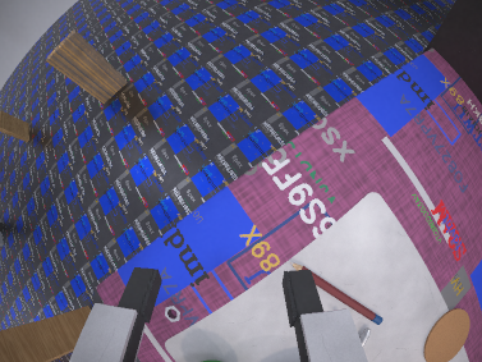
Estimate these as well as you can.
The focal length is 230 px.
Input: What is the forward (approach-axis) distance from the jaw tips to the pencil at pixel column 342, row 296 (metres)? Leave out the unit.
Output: 0.05
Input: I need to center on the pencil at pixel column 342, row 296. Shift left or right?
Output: right
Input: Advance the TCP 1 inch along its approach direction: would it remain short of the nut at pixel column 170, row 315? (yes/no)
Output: Yes
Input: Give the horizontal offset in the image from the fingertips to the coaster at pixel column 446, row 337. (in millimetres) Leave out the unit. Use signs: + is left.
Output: -283
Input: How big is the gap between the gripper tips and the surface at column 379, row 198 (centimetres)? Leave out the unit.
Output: 20
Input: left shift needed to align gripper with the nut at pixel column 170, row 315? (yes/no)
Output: Yes
